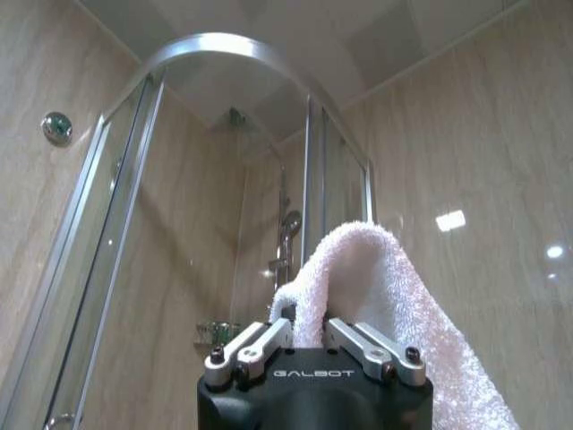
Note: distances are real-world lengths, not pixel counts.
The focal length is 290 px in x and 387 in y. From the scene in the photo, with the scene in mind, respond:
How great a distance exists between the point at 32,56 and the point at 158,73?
0.529m

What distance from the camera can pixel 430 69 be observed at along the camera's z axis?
1367mm

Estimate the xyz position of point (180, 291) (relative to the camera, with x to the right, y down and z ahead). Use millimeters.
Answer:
(-536, 261, 1454)

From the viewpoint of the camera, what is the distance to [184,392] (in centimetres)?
137.9

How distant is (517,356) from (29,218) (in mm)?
1654

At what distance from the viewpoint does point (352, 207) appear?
1224 millimetres

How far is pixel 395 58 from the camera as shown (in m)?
1.387

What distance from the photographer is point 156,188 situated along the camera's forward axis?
4.744ft

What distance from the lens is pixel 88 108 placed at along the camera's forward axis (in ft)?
4.119

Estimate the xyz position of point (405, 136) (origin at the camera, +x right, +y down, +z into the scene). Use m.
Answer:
(0.542, -0.295, 1.340)

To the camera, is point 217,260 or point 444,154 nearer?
point 444,154

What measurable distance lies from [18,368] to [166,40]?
1.119 meters

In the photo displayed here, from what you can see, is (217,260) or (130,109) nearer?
(130,109)

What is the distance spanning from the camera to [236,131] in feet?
5.982

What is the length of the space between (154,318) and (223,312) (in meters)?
0.404

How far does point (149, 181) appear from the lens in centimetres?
141.4

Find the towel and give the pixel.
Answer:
[376,278]
